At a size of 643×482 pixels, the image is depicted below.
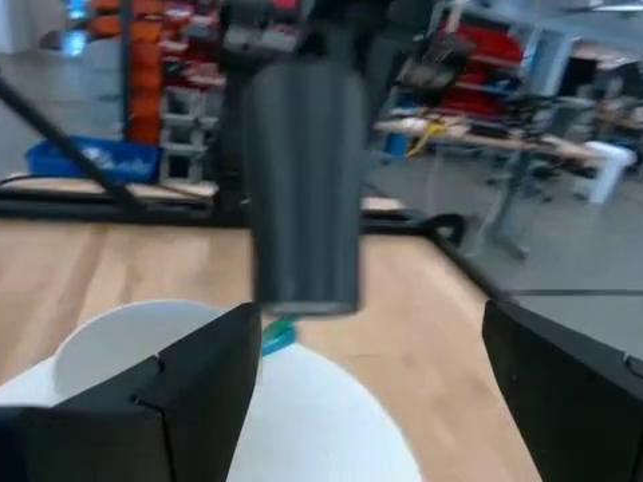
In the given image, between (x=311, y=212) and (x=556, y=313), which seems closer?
(x=311, y=212)

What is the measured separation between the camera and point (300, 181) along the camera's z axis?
218mm

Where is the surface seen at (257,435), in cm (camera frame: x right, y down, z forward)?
(-5.3, 16.2, 35.9)

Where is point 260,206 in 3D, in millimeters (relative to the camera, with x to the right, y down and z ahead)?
(-31, -18, 224)

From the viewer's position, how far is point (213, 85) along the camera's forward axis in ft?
7.160

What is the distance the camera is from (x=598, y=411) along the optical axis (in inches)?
2.60

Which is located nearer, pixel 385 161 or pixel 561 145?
pixel 561 145

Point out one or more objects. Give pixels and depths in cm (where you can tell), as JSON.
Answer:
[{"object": "bowl", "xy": [127, 355]}, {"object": "cup", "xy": [299, 188], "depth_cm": 21.7}]

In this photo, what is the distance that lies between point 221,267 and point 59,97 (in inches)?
145.29

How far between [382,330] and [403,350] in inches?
1.53

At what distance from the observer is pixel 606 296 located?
2605 millimetres

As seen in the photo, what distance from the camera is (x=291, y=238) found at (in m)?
0.214

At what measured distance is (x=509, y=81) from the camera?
173.60 inches

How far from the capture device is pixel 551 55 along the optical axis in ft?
15.203

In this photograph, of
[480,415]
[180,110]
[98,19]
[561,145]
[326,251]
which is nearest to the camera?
[326,251]

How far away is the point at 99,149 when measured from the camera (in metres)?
2.263

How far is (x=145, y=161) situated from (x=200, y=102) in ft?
1.560

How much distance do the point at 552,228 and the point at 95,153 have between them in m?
3.370
